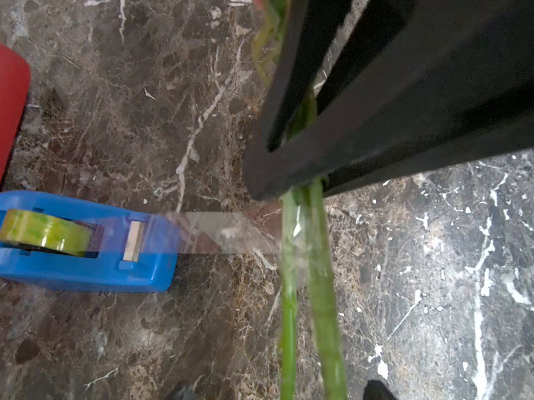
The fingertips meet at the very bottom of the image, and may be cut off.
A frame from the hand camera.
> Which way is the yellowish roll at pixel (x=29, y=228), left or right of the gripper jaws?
left
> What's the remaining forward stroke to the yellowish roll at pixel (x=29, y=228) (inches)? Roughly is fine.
3in
